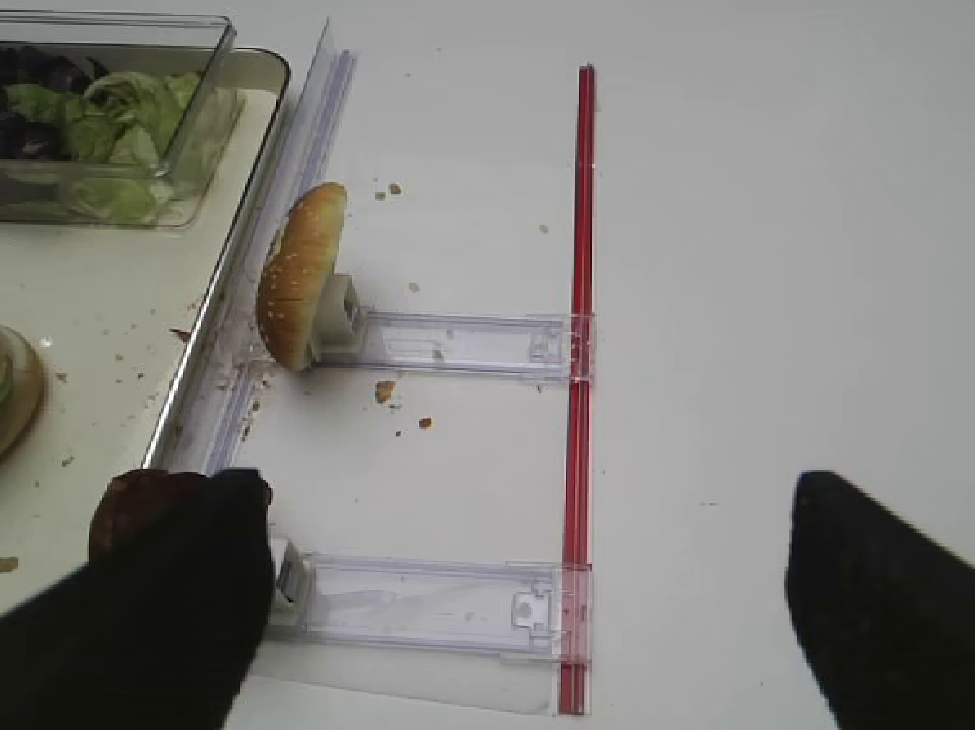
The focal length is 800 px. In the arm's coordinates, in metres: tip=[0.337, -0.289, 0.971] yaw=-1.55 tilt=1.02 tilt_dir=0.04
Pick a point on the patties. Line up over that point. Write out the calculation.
Patties: pixel (129, 507)
Spot straight below the gripper: below the picture
Offset right in the picture ≈ -0.146 m
Offset up in the picture ≈ 0.073 m
Picture right, in the arm's axes = (cos(yaw), sin(yaw)) = (cos(-1.55), sin(-1.55)) = (0.021, -1.000)
Picture up, in the arm's axes = (-sin(yaw), cos(yaw)) = (1.000, 0.021)
Move = offset right · picture right + offset up · picture up = -0.146 · (0.021, -1.000) + 0.073 · (1.000, 0.021) = (0.070, 0.148) m
Target = tip + move = (0.337, -0.289) + (0.070, 0.148) = (0.407, -0.141) m
Distance to move = √(0.070² + 0.148²) = 0.164 m
Lined up before the move (within 0.02 m)? 0.164 ≥ 0.02, so no
